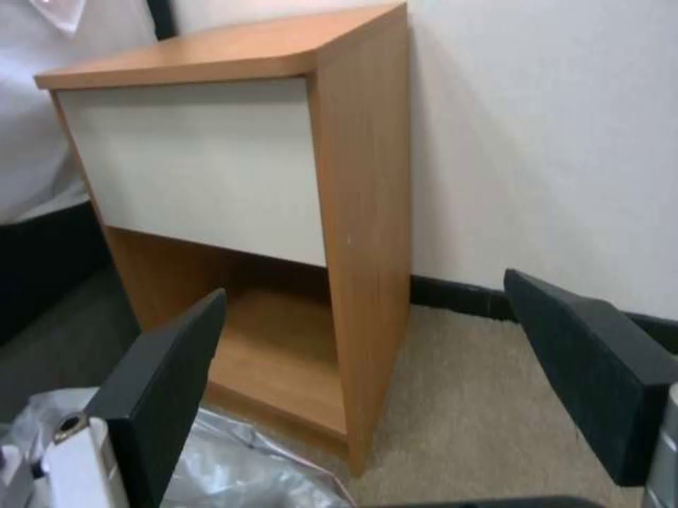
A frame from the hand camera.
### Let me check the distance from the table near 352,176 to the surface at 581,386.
About 12.1 inches.

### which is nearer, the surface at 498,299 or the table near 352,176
The table near 352,176.

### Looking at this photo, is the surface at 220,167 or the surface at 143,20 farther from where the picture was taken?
The surface at 143,20.

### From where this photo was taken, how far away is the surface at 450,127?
About 23.2 inches.

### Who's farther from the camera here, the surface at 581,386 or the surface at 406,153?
The surface at 406,153.

